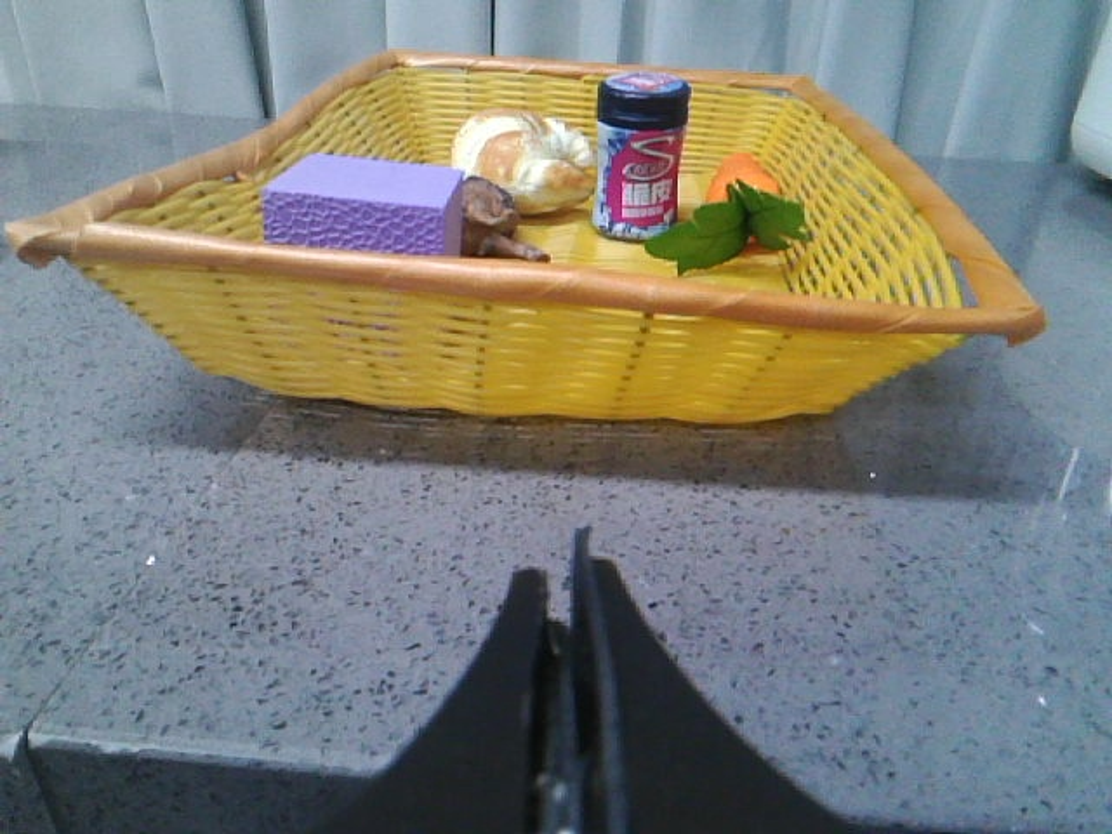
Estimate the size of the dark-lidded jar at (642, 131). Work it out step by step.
Real size ~ 8.5 cm
Edge pixels: (638, 239), (645, 71)
Apparent size = sqrt((645 - 638)**2 + (239 - 71)**2) = 168 px
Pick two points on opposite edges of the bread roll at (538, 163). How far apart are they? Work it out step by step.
Real size ~ 8.0 cm
Edge pixels: (472, 117), (586, 197)
Apparent size = sqrt((586 - 472)**2 + (197 - 117)**2) = 139 px
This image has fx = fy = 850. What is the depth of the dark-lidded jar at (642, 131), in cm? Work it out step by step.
Distance = focal length * real size / apparent size = 850 * 8.5 / 168 = 43.0 cm
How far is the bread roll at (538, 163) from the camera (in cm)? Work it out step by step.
Distance = focal length * real size / apparent size = 850 * 8.0 / 139 = 48.9 cm
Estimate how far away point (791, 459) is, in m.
0.290
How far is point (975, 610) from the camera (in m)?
0.229
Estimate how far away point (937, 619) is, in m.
0.225
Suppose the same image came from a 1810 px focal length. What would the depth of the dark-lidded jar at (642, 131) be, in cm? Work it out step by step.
Distance = focal length * real size / apparent size = 1810 * 8.5 / 168 = 91.6 cm
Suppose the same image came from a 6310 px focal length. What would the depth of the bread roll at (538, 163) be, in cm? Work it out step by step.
Distance = focal length * real size / apparent size = 6310 * 8.0 / 139 = 363.2 cm
